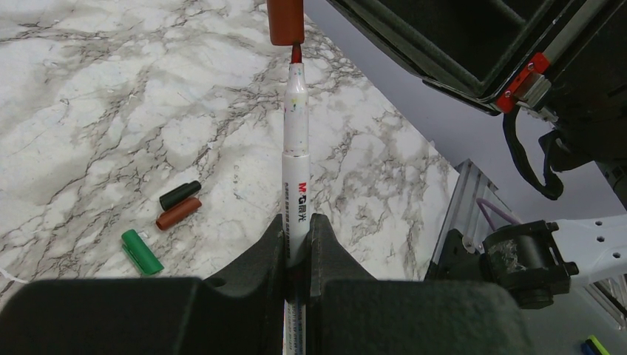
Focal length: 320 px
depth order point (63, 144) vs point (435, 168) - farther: Point (435, 168)
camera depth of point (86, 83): 12.2 inches
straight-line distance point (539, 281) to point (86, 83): 19.6 inches
